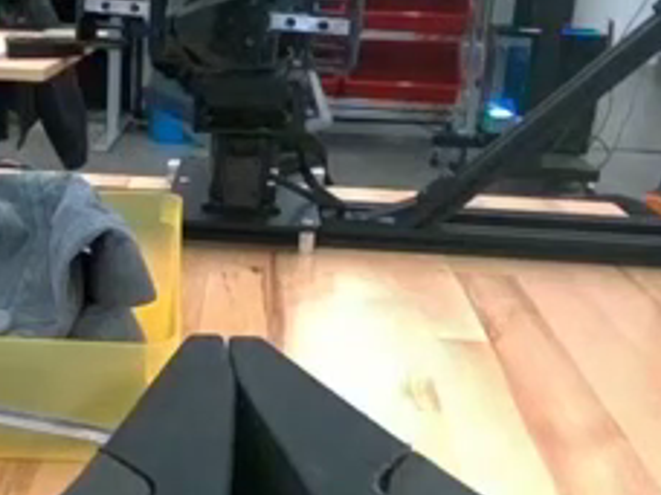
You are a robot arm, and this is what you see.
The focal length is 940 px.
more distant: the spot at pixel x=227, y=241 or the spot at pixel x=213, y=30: the spot at pixel x=227, y=241
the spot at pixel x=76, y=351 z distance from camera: 426mm
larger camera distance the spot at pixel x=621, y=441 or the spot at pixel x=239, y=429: the spot at pixel x=621, y=441
